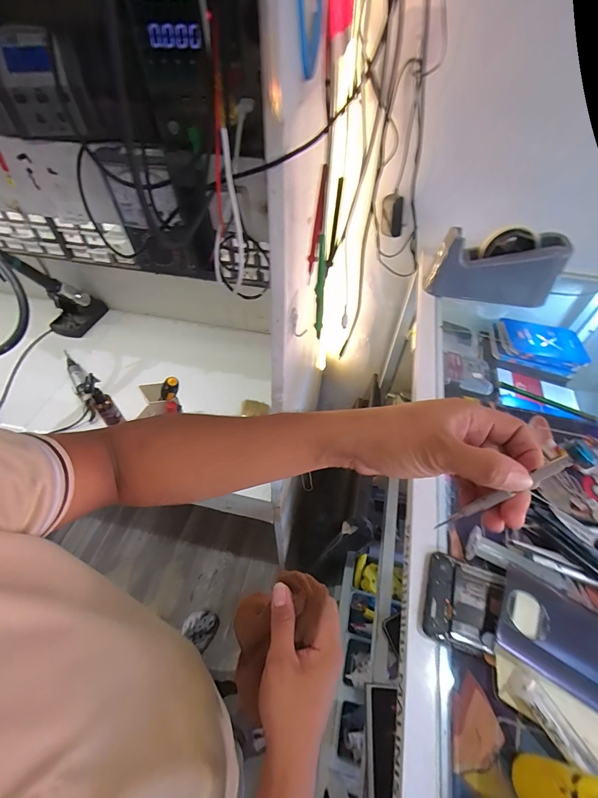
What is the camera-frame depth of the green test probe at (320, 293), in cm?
39.7
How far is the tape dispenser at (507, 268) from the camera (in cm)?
58.0
